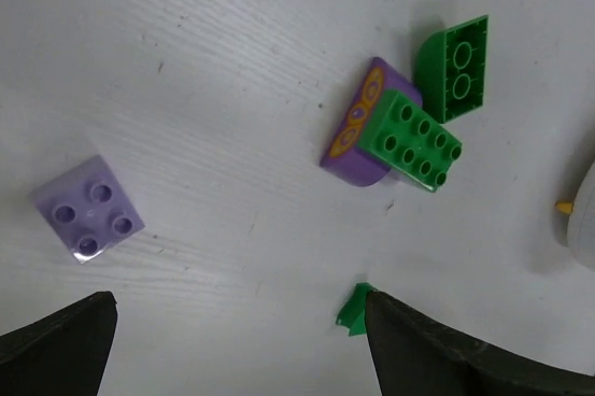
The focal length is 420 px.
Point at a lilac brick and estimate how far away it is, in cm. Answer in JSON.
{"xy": [84, 204], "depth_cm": 16.2}
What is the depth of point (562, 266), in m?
0.42
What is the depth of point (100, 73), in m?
0.16
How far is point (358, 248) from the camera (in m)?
0.27
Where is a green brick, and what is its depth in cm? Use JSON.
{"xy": [399, 135], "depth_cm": 21.1}
